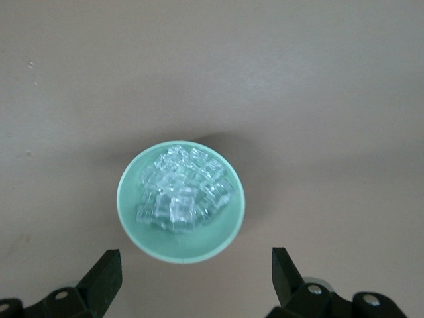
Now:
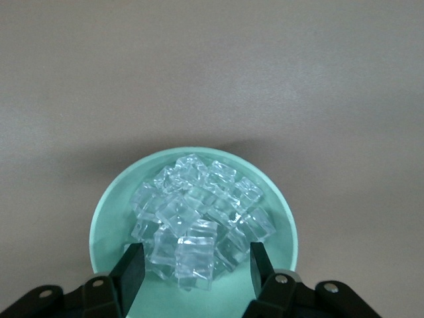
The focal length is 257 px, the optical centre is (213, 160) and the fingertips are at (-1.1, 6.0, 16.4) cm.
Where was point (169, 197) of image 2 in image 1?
[164, 173]
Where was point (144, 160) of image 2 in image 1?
[146, 151]
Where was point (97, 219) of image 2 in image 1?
[120, 189]
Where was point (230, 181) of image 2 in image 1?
[204, 161]
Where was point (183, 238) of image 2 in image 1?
[174, 198]
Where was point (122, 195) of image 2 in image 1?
[134, 173]
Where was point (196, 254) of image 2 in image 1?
[182, 206]
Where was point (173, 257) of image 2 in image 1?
[169, 211]
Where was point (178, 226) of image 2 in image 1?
[171, 192]
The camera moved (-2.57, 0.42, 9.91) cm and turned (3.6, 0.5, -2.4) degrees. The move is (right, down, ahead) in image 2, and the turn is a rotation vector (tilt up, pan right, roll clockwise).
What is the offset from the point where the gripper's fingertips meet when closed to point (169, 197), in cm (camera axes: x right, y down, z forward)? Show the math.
In image 1: (164, 173)
Lens distortion: small, but there's too little parallax to triangulate reliably
Depth by eye: about 18.5 cm
Right of the camera = (x - centre x) * depth / focal length = (169 - 213) * 18.5 / 257 = -3.2 cm
Down from the camera = (y - centre y) * depth / focal length = (197 - 160) * 18.5 / 257 = 2.7 cm
Offset = (right, down, depth) - fingertips = (-3.2, 2.7, 18.5) - (-1.1, 6.0, 16.4) = (-2.1, -3.3, 2.1) cm
Between the fingers? no
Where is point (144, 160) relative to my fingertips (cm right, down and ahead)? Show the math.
In image 1: (146, 151)
Lens distortion: small
Without the rotation = (146, 151) rotated by (-3.6, -0.5, 2.4) degrees = (144, 164)
Parallax in y = 164 - 160 = 4 px, too small to triangulate
Depth by eye: about 15.7 cm
Right of the camera = (x - centre x) * depth / focal length = (144 - 213) * 15.7 / 257 = -4.2 cm
Down from the camera = (y - centre y) * depth / focal length = (160 - 160) * 15.7 / 257 = 0.0 cm
Offset = (right, down, depth) - fingertips = (-4.2, 0.0, 15.7) - (-1.1, 6.0, 16.4) = (-3.1, -6.0, -0.7) cm
Between the fingers? no
